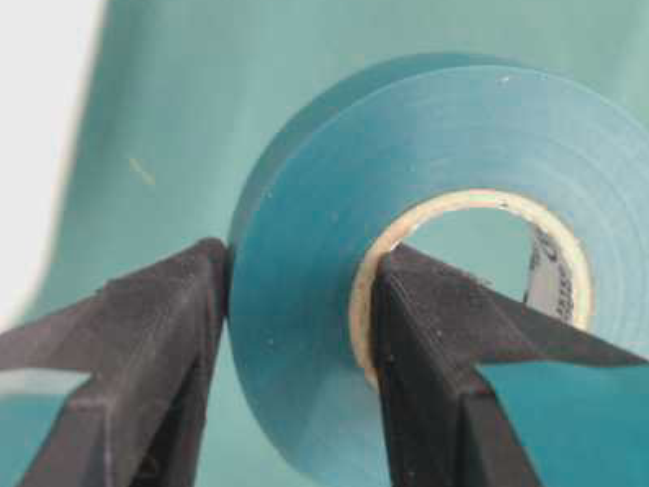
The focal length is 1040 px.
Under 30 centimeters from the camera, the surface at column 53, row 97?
yes
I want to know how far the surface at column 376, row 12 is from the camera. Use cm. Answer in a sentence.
From the lens, the surface at column 376, row 12 is about 24.5 centimeters away.
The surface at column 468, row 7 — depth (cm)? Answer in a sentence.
Judging by eye, the surface at column 468, row 7 is 24.9 centimeters from the camera.
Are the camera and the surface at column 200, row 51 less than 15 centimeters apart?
no
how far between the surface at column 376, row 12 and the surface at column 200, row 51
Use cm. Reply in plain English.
Straight-line distance, the surface at column 376, row 12 to the surface at column 200, row 51: 4.3 centimeters.
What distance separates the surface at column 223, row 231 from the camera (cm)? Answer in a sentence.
Along the camera's viewing axis, the surface at column 223, row 231 is 24.9 centimeters out.
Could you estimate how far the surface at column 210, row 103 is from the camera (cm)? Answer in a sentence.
From the viewpoint of this photo, the surface at column 210, row 103 is 24.2 centimeters away.
